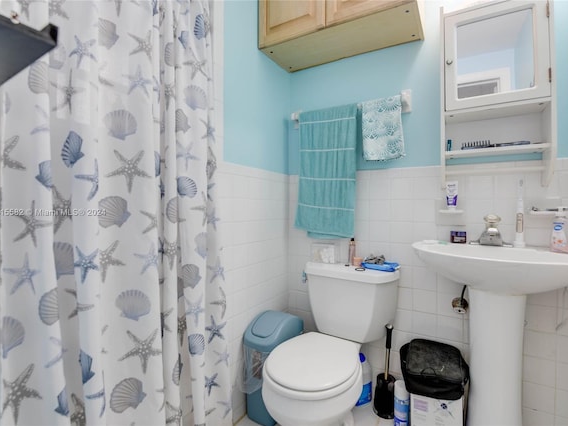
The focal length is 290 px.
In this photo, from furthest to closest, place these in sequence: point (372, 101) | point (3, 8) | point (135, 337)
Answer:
1. point (372, 101)
2. point (135, 337)
3. point (3, 8)

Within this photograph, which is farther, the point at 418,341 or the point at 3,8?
the point at 418,341

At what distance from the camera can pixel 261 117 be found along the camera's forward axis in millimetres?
1650

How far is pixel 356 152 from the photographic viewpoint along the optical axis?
1.66m

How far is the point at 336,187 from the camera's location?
5.40ft

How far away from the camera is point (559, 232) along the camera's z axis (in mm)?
1145

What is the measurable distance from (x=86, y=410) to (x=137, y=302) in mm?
279

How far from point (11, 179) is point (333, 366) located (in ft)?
3.86

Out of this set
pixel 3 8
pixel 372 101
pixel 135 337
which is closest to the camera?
pixel 3 8

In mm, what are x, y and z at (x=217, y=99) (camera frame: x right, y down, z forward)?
(-305, -528, 1352)

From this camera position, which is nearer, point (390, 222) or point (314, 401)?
point (314, 401)

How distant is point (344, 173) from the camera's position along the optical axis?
1.63m

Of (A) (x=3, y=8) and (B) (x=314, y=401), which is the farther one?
(B) (x=314, y=401)

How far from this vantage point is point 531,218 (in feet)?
4.12

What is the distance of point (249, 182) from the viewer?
60.9 inches

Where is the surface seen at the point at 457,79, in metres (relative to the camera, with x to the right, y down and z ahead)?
(0.82, -0.63, 1.31)

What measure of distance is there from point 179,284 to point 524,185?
5.13 ft

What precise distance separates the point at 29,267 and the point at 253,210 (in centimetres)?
98

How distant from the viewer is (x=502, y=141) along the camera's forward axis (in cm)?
132

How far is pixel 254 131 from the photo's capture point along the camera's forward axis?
5.23ft

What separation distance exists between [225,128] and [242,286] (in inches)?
31.3

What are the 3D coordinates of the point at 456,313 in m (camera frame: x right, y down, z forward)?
(0.87, 0.50, 1.39)

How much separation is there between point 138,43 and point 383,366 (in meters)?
1.82
